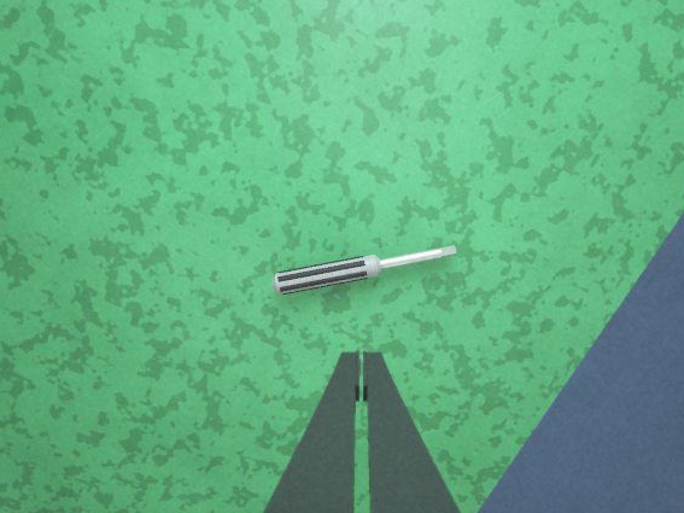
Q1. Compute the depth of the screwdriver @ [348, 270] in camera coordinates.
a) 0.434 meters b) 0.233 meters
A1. b

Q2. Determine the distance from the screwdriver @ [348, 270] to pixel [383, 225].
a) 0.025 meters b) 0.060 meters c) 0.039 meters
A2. c

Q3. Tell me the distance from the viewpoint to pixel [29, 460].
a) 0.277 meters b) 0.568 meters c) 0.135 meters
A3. a

